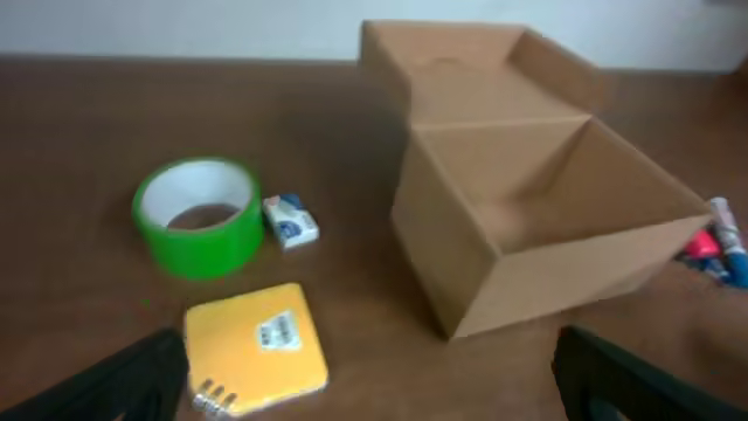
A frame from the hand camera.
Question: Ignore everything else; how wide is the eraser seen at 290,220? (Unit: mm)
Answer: 34 mm

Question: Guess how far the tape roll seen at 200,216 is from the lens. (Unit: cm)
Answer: 33.6 cm

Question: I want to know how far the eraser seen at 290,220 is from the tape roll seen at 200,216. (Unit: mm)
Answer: 83 mm

